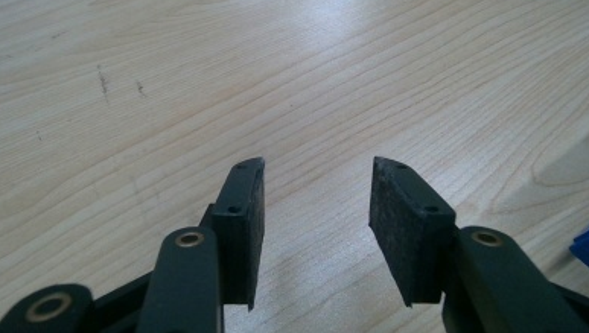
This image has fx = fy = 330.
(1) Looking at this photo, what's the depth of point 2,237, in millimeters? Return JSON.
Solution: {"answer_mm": 156}
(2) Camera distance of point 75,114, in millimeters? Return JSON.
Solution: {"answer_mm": 195}
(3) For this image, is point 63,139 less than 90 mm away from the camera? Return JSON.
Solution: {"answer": false}
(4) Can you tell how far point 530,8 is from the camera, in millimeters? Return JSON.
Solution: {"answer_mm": 220}
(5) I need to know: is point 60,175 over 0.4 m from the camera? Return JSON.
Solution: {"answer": false}
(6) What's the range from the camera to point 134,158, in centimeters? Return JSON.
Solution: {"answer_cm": 17.6}
